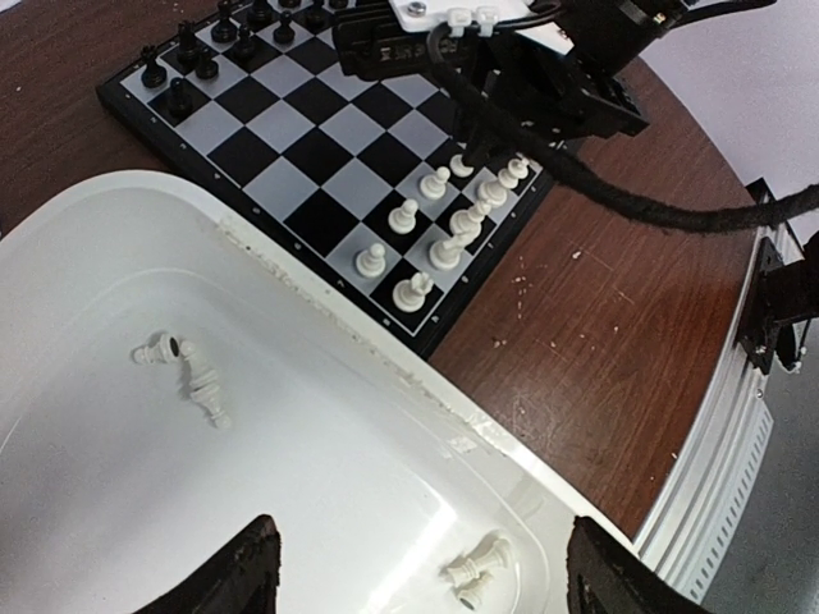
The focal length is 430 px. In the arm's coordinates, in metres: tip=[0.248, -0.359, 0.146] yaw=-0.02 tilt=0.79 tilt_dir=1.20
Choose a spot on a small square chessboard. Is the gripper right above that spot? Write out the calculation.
Small square chessboard: at (314, 150)
Where the gripper would land: (344, 490)
Error right in the picture ≈ -0.033 m
Error up in the picture ≈ 0.191 m
Picture right, in the arm's axes = (cos(yaw), sin(yaw)) = (cos(-0.02), sin(-0.02)) = (1.000, -0.020)
Picture up, in the arm's axes = (-sin(yaw), cos(yaw)) = (0.020, 1.000)
Move = error right * picture right + error up * picture up = -0.033 * (1.000, -0.020) + 0.191 * (0.020, 1.000) = (-0.029, 0.192) m
Target = tip + move = (0.248, -0.359) + (-0.029, 0.192) = (0.219, -0.167) m
Distance to move = sqrt((-0.029)^2 + 0.192^2) = 0.194 m
Lined up (within 0.02 m)? 0.194 >= 0.02, so no
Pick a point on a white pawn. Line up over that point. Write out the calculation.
White pawn: at (433, 184)
Where the gripper would land: (344, 490)
Error right in the picture ≈ 0.041 m
Error up in the picture ≈ 0.174 m
Picture right, in the arm's axes = (cos(yaw), sin(yaw)) = (cos(-0.02), sin(-0.02)) = (1.000, -0.020)
Picture up, in the arm's axes = (-sin(yaw), cos(yaw)) = (0.020, 1.000)
Move = error right * picture right + error up * picture up = 0.041 * (1.000, -0.020) + 0.174 * (0.020, 1.000) = (0.044, 0.173) m
Target = tip + move = (0.248, -0.359) + (0.044, 0.173) = (0.292, -0.186) m
Distance to move = sqrt(0.044^2 + 0.173^2) = 0.179 m
Lined up before moving (within 0.02 m)? 0.179 >= 0.02, so no
